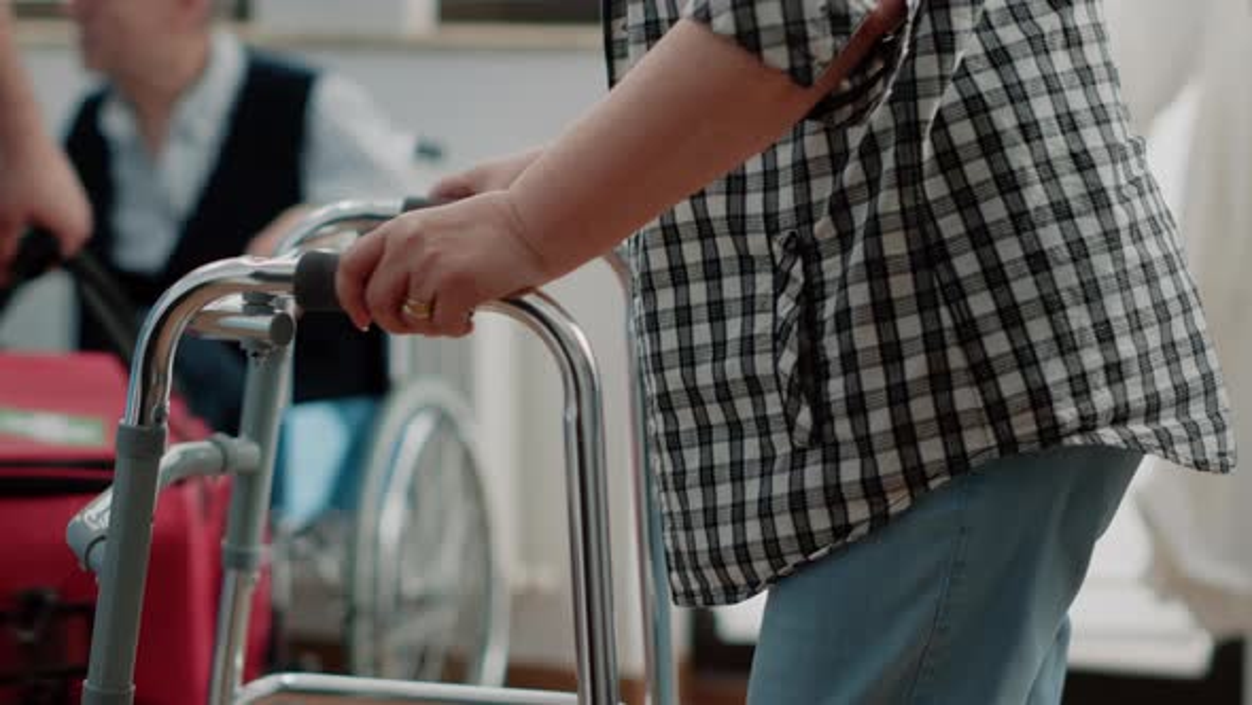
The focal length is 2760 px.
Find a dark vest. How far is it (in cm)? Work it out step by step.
Position in the image: (236, 221)
Opposite edges: (100, 94), (346, 396)
Span in the image = sqrt((346 - 100)^2 + (396 - 94)^2) = 390 px
Actual span: about 59.4 cm
Depth = focal length * actual span / span in the image = 2760 * 59.4 / 390 = 420.4 cm
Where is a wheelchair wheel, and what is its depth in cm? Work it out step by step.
Position in the image: (425, 551)
Opposite edges: (419, 383), (431, 680)
Span in the image = sqrt((431 - 419)^2 + (680 - 383)^2) = 297 px
Actual span: about 48.3 cm
Depth = focal length * actual span / span in the image = 2760 * 48.3 / 297 = 448.8 cm
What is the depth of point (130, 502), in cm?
227.9
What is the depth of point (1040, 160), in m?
2.15
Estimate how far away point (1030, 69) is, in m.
2.15
